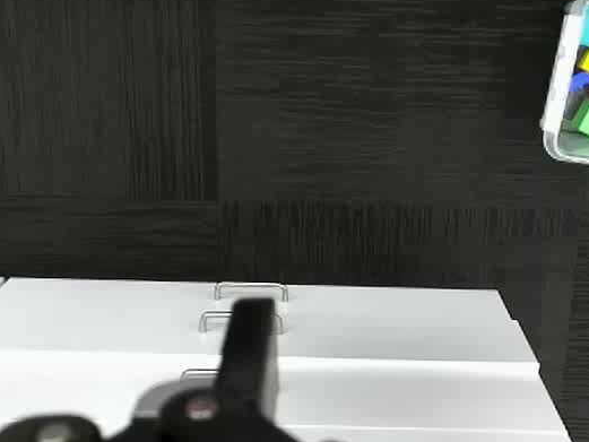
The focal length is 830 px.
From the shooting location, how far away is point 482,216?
1387 mm

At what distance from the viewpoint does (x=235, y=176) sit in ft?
4.560

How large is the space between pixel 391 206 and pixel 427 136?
13.2 cm

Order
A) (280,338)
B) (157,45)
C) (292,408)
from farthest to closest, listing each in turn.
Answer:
(157,45)
(280,338)
(292,408)

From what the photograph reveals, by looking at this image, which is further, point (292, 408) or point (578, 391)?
point (578, 391)

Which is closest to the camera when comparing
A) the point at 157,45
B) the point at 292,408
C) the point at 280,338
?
the point at 292,408

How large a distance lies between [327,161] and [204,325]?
1.231 feet

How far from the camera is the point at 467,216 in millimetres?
1389

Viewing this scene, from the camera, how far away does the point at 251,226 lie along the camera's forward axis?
141.4cm

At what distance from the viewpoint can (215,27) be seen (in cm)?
131.7

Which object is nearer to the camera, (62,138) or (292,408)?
(292,408)

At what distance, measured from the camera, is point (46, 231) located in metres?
1.434

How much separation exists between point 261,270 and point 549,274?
49.9 centimetres

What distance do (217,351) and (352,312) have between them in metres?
0.233

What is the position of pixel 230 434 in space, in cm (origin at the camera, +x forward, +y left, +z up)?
(11.0, 0.8, -2.8)

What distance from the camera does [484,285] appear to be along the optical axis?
4.661 ft

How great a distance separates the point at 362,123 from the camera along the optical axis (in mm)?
1355

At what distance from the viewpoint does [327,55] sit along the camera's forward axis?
1324mm

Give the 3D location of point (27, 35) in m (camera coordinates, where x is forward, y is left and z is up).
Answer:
(1.336, 0.414, 0.289)

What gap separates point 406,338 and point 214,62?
540 mm

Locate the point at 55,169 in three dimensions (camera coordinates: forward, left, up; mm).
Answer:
(1401, 391, 85)

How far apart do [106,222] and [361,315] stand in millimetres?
489
